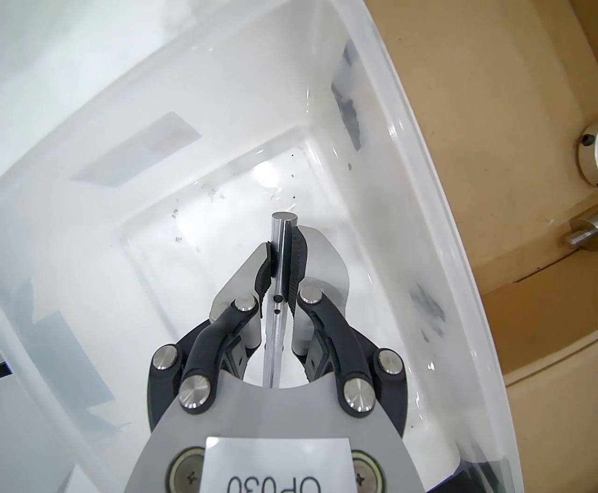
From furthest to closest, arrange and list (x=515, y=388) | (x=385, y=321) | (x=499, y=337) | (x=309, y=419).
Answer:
(x=385, y=321) → (x=499, y=337) → (x=515, y=388) → (x=309, y=419)

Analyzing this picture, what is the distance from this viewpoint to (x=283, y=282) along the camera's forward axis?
0.408ft

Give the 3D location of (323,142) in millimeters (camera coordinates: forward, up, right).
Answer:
(156, 69, 27)

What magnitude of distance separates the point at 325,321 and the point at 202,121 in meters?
0.112

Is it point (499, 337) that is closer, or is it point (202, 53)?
point (202, 53)

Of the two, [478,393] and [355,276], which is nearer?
[478,393]

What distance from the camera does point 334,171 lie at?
0.158 meters

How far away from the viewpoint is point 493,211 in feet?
0.494

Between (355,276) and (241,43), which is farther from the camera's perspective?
(355,276)

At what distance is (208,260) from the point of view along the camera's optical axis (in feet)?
0.598

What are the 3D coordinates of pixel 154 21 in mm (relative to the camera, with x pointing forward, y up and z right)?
(161, 169, -97)

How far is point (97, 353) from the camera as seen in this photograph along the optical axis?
21.3 cm

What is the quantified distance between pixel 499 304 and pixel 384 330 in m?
0.081

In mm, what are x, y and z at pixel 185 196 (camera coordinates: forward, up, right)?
(177, 35, -77)

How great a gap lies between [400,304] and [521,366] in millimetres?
70

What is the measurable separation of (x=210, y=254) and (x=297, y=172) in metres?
0.093

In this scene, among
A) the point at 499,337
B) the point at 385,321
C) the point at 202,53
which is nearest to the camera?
the point at 202,53

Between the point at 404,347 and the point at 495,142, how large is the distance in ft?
0.535

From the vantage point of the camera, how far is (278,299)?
0.418 feet

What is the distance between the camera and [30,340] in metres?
0.224

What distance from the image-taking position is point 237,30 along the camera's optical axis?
3.00 inches

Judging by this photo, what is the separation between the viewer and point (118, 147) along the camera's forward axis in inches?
4.17

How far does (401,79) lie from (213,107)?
0.419ft
